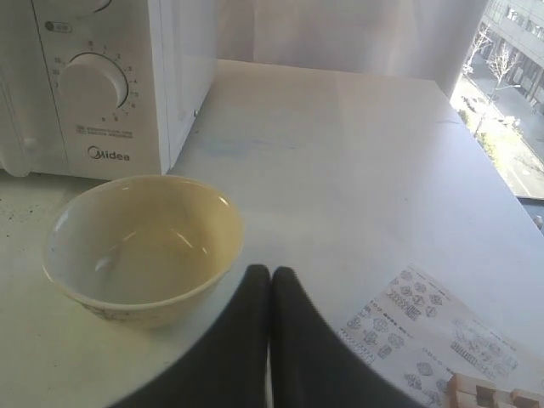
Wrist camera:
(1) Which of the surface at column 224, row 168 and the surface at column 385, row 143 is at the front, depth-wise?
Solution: the surface at column 224, row 168
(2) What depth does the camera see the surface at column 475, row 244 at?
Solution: 15.4 inches
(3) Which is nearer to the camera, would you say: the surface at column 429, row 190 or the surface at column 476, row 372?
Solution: the surface at column 476, row 372
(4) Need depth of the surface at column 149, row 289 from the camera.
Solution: 12.3 inches
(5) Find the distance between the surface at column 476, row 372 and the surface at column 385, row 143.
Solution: 11.7 inches
